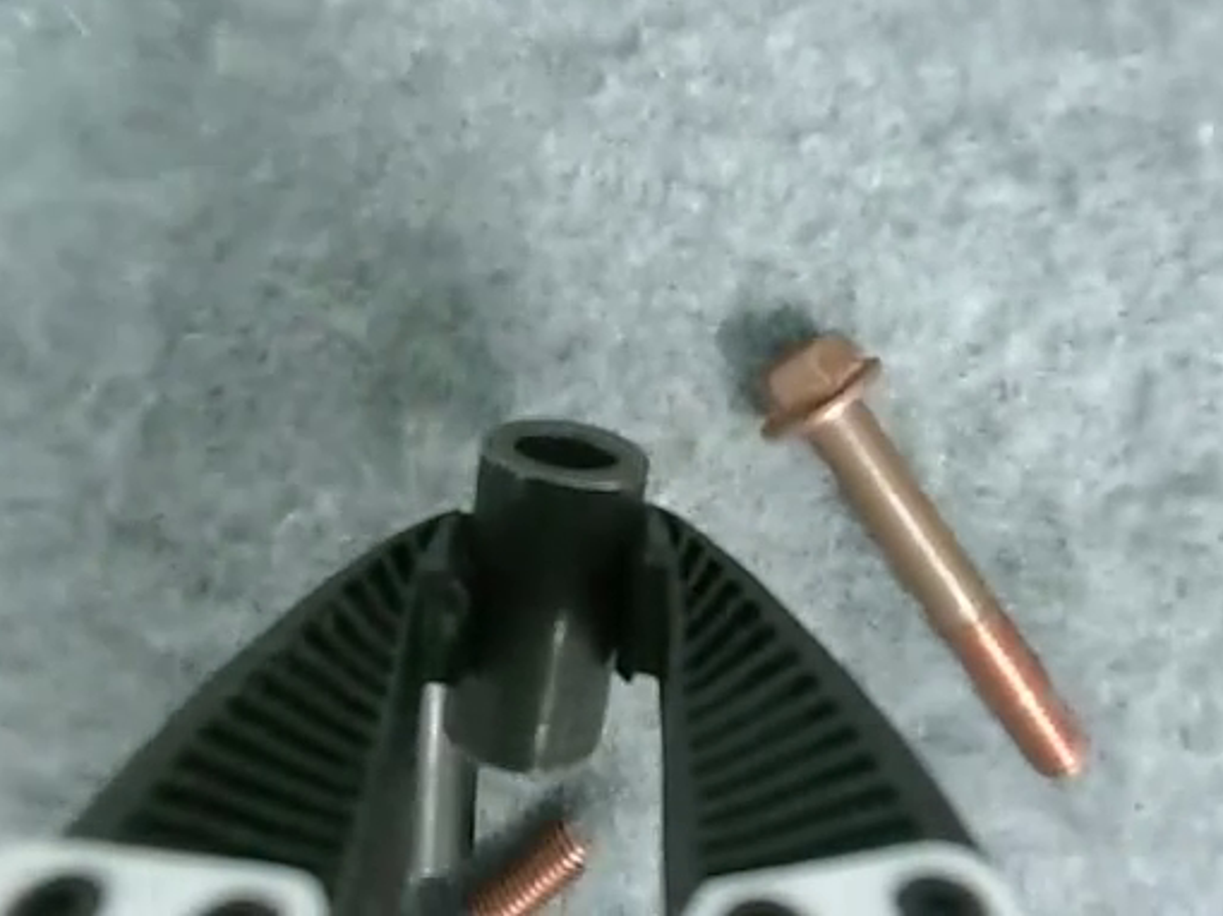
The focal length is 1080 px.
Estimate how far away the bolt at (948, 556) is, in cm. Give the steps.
Real size: about 6.3 cm
Edges: (784, 353), (1051, 683)
Apparent size = sqrt((1051 - 784)^2 + (683 - 353)^2) = 424 px
Distance = focal length * real size / apparent size = 1080 * 6.3 / 424 = 16.0 cm
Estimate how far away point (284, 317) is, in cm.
18.6
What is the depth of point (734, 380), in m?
0.170
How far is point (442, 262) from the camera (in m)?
0.179
